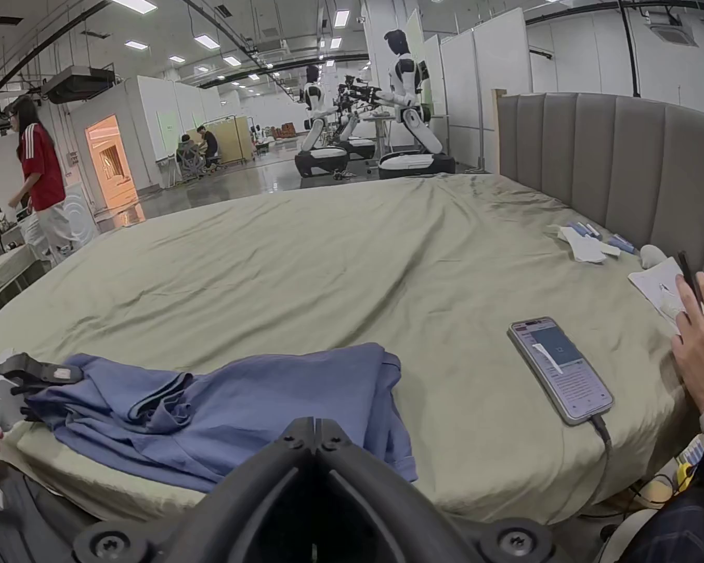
range to pixel 337,251 (centimeters):
57
pixel 396,342 distance to camera (centimeters):
34
Distance (pixel 337,251, pixel 106,175) (centimeters):
863
depth reading for pixel 557,204 (centimeters):
75
depth reading for pixel 480,83 (centimeters):
273
depth at pixel 158,91 (centimeters):
549
measured depth of pixel 106,175 (centimeters):
566
